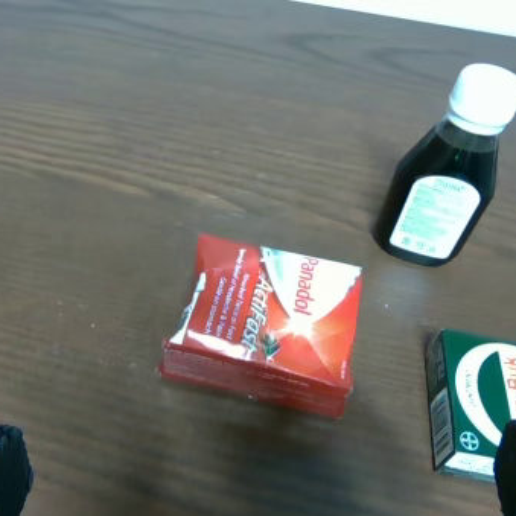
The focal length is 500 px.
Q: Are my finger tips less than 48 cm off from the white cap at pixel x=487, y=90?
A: yep
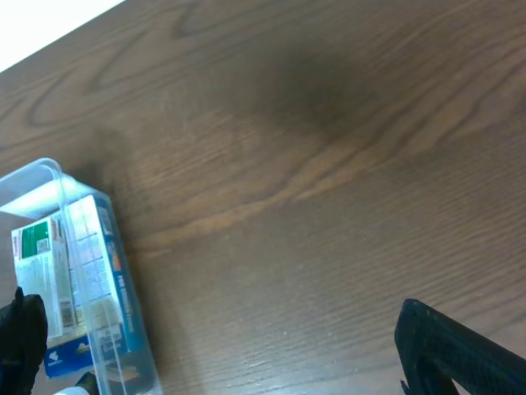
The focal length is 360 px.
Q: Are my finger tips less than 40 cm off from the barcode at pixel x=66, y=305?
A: yep
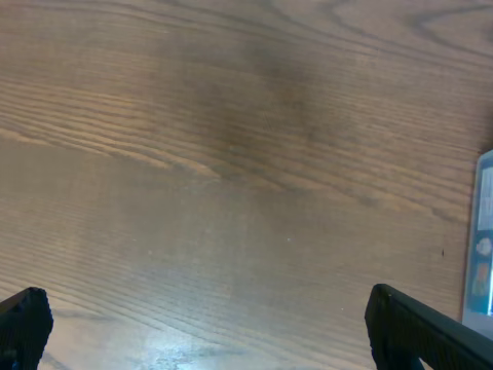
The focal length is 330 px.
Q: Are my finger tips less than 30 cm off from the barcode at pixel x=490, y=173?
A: nope
